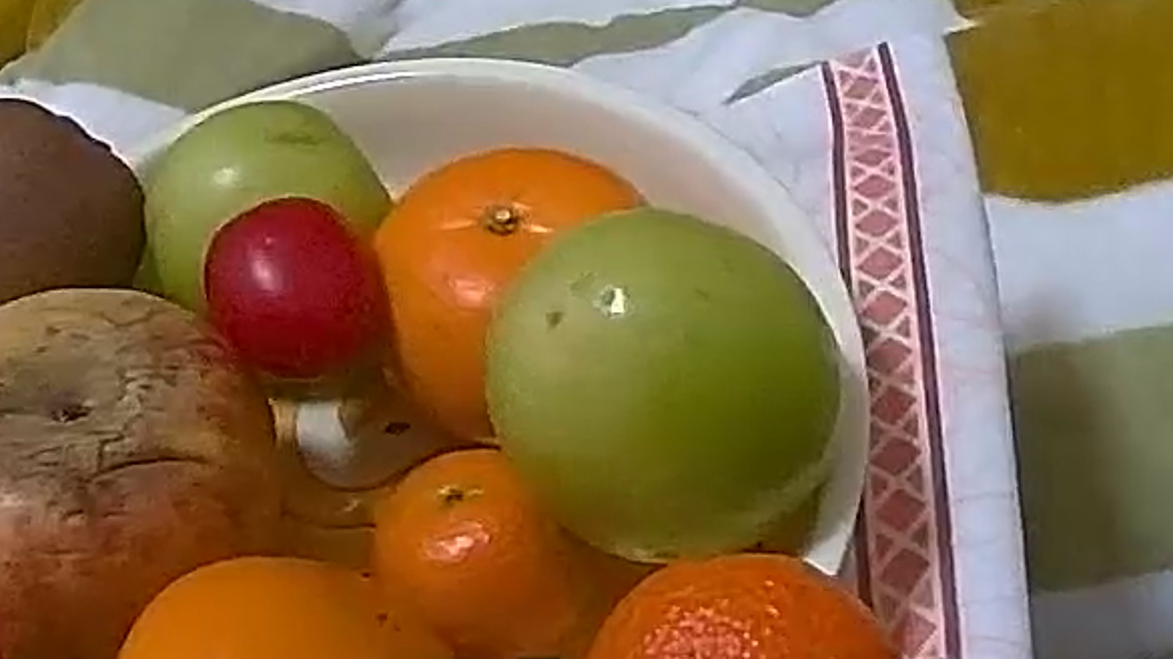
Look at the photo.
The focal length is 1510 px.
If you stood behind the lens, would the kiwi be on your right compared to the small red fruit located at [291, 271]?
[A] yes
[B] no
B
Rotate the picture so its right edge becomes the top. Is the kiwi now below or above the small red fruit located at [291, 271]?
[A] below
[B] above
A
